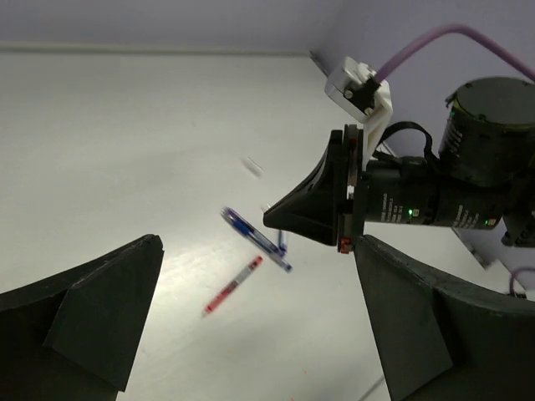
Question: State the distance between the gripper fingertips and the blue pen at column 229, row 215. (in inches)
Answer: 14.1

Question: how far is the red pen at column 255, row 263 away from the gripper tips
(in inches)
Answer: 13.2

